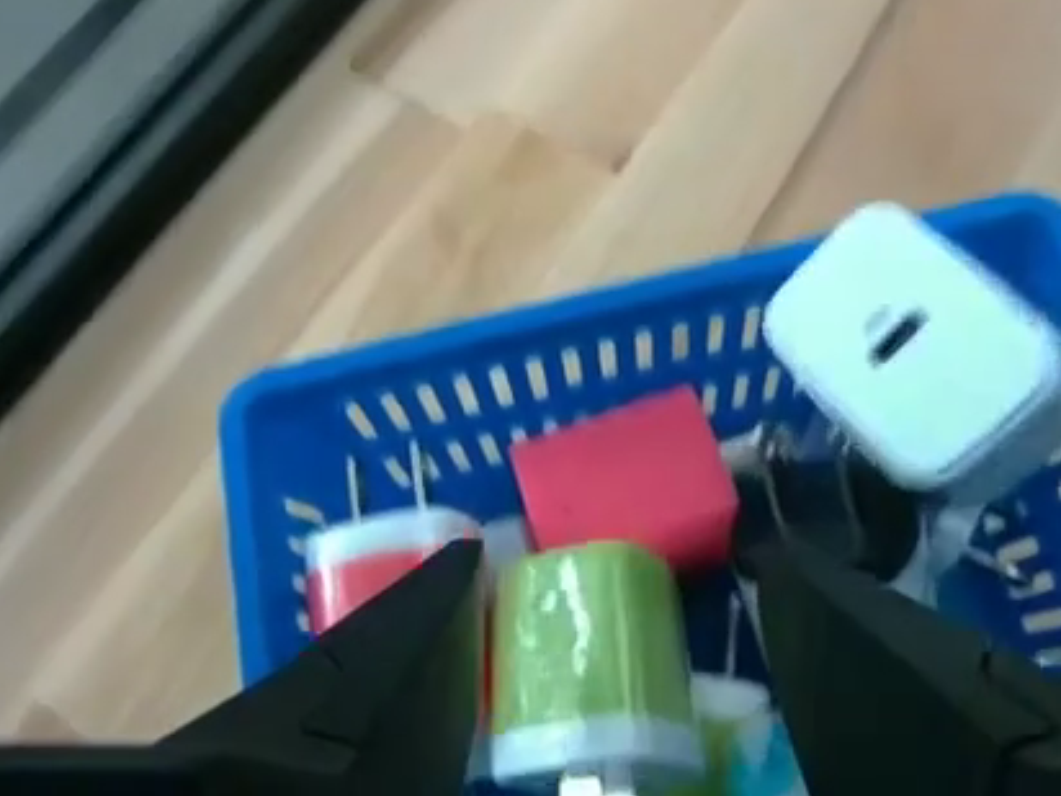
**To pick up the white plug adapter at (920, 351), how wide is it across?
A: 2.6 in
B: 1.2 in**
B

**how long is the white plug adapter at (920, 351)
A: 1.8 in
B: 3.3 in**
A

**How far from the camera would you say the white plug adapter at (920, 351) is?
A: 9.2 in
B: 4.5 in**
B

